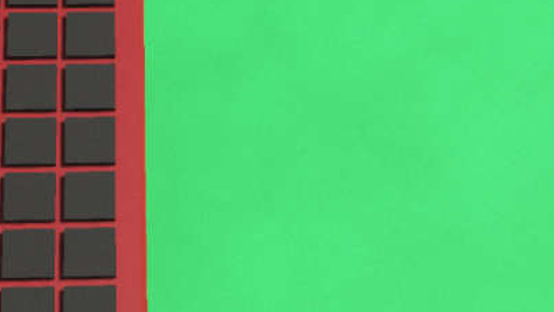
Work out how far the spot at pixel (x=486, y=26) is from the camera's viewpoint. Round it.

about 56 cm

Is the spot at pixel (x=0, y=15) less than 110 cm out from the lens?

yes

Any idea how far the spot at pixel (x=219, y=170) is from the spot at pixel (x=542, y=219)? Round it.

about 11 cm

How far away from the viewer does the spot at pixel (x=114, y=205) sit? Round it.

about 51 cm

